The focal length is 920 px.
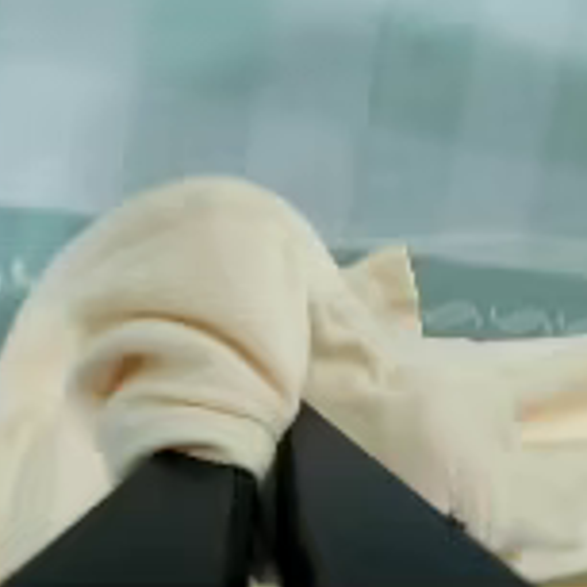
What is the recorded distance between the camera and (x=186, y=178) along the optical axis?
0.934 feet

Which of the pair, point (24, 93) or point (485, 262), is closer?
point (24, 93)

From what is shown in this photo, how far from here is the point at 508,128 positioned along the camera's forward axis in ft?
1.12

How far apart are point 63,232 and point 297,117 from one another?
0.279 feet

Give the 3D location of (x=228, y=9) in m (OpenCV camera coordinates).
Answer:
(-0.020, -0.087, 0.282)

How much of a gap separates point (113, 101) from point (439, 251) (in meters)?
0.13

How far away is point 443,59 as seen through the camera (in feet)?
1.06

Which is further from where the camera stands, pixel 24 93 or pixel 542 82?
pixel 542 82

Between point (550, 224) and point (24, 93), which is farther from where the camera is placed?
point (550, 224)

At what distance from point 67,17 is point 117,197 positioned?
0.05 meters

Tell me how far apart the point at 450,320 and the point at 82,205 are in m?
0.15

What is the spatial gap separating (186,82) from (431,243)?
10.9 cm

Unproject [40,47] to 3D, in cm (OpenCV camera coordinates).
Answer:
(-7.1, -6.9, 25.8)

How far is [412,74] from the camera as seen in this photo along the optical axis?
31.8 cm

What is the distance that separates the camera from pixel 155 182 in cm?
28.1

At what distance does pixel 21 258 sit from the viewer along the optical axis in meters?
0.27

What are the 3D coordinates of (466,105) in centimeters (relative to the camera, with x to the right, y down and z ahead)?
(6.2, -6.8, 33.1)

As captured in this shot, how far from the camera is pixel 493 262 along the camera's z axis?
0.35 m

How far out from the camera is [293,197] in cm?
30.4

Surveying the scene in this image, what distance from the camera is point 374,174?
318 mm

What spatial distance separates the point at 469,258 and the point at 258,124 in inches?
3.96
